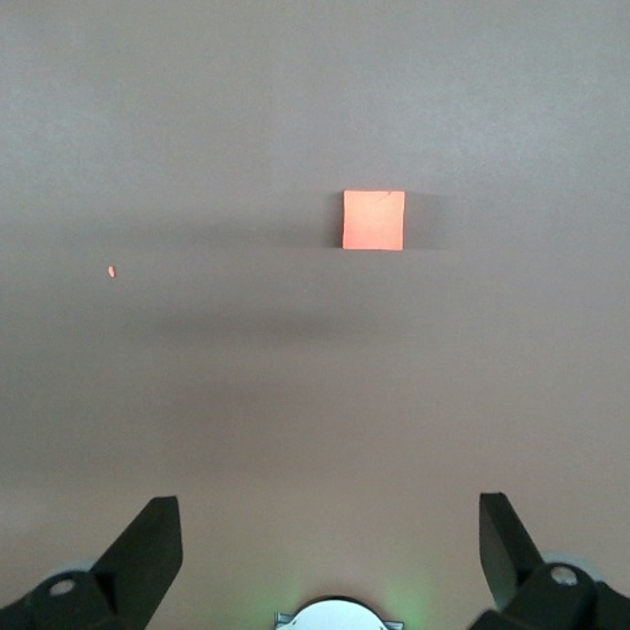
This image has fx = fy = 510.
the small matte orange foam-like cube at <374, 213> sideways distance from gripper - right: 2.5 centimeters
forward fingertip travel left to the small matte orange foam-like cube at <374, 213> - 37.4 centimeters
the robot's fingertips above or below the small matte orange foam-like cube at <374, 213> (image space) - below
